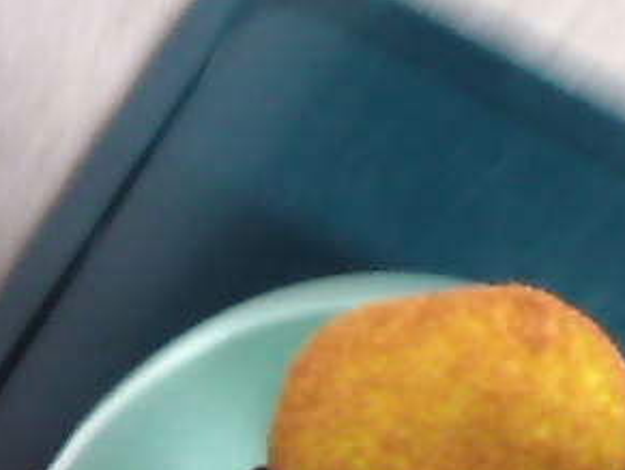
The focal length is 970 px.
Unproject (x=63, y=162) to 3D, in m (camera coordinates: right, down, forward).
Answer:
(-0.060, -0.018, 0.253)

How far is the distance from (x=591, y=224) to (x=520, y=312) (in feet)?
0.439

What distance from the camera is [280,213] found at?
9.76 inches

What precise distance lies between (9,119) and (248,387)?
106mm

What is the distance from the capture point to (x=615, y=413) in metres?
0.114

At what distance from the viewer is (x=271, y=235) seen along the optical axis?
9.69 inches

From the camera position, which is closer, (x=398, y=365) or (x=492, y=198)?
(x=398, y=365)

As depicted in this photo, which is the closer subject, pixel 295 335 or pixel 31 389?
pixel 295 335

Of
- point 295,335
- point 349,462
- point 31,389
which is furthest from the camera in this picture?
point 31,389

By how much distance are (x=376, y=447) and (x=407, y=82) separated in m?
0.161

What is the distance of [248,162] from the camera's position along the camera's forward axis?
0.826 ft

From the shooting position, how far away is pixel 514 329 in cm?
11.9

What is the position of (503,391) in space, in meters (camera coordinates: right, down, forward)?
(0.022, 0.018, 0.112)

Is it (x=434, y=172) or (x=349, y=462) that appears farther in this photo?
(x=434, y=172)

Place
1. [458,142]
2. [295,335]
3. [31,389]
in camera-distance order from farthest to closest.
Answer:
[458,142], [31,389], [295,335]

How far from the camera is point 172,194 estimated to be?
0.816 feet

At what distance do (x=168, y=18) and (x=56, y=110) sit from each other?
38 mm

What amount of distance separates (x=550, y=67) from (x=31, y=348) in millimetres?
150

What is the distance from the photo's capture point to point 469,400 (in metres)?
0.113

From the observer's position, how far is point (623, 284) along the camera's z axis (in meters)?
0.242

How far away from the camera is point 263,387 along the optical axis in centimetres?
19.6

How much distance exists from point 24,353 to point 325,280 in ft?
0.231

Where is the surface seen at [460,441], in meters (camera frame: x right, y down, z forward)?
(0.017, 0.024, 0.111)
